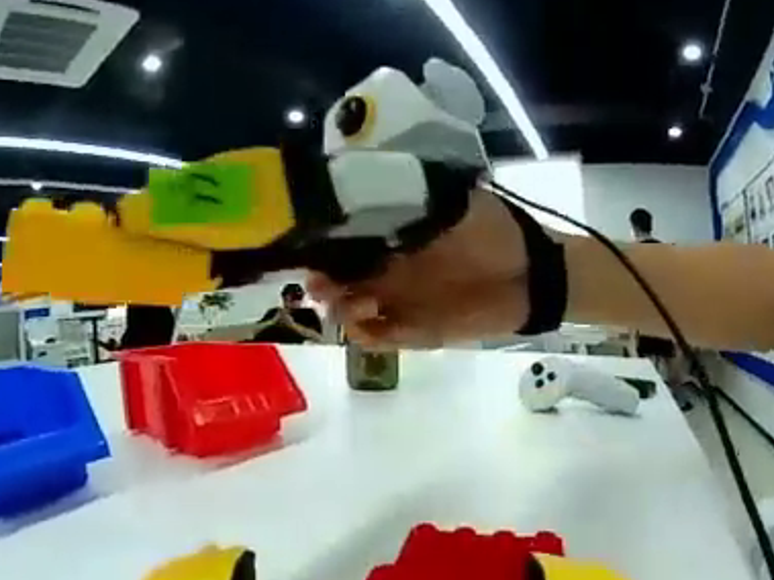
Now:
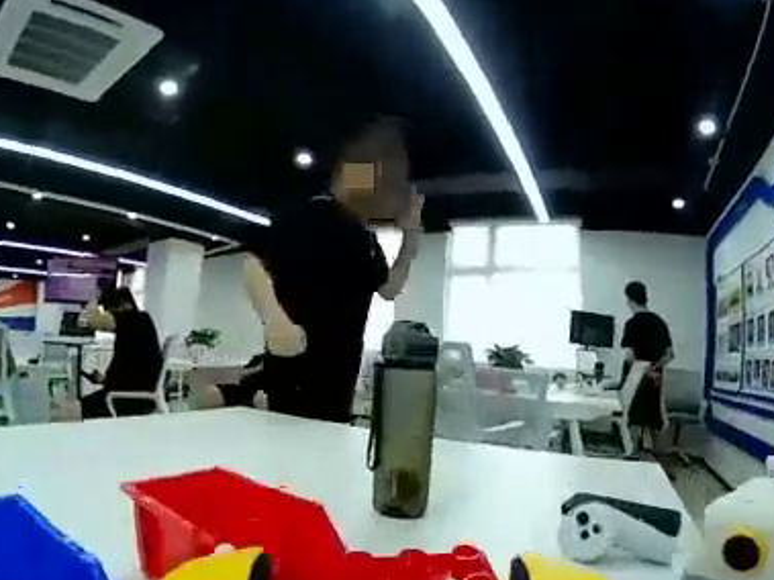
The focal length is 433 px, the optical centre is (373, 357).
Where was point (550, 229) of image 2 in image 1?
[549, 165]
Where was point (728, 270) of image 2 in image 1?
[731, 197]
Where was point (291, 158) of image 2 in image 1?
[282, 117]
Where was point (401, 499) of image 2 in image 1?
[371, 373]
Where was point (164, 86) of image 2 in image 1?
[148, 64]
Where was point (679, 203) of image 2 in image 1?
[675, 131]
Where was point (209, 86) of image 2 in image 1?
[193, 58]
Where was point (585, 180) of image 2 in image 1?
[579, 115]
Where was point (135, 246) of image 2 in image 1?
hidden
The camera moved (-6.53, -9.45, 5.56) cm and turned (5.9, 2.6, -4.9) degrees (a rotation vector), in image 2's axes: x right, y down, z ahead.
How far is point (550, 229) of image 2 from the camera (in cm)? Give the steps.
Same point in image 1: (549, 165)
Lens distortion: too large to triangulate
Depth ≈ 477.1 cm
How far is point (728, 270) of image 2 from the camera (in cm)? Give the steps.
Same point in image 1: (731, 197)
Lens distortion: too large to triangulate
Depth ≈ 317.6 cm
